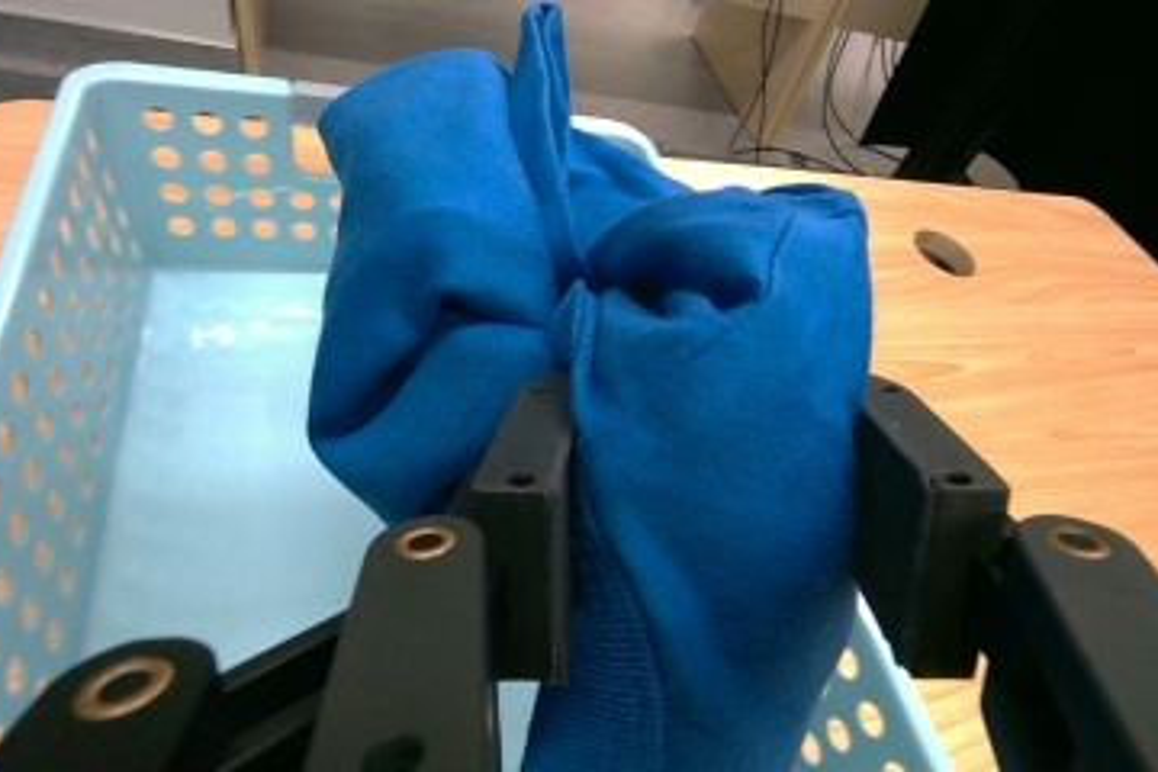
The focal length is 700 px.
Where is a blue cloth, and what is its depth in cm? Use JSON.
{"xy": [596, 368], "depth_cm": 8.5}
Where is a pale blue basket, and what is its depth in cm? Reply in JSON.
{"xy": [53, 400], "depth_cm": 18.7}
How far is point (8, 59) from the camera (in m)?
1.143
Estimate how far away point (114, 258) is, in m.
0.241
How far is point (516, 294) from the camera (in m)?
0.096
